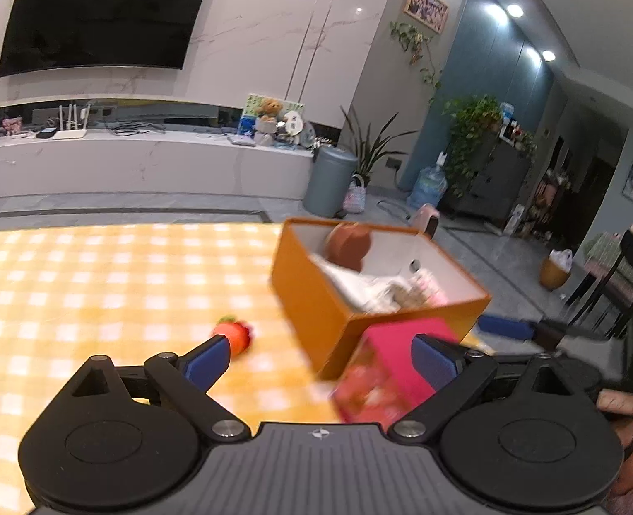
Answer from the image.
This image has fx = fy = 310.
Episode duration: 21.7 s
(1) If you measured straight from the point at (342, 202) to the yellow-checked table at (91, 286) with a ruler, what would you get (metres)? A rough figure will do.
Solution: Around 1.63 meters
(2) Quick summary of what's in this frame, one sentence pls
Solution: A black two-jaw gripper faces a table with a checked cloth holding an open orange box, a pink box and a small red toy, with a living room behind.
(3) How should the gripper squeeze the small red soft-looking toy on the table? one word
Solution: Gently
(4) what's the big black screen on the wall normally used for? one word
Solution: Watching
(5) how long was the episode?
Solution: 21.7 s
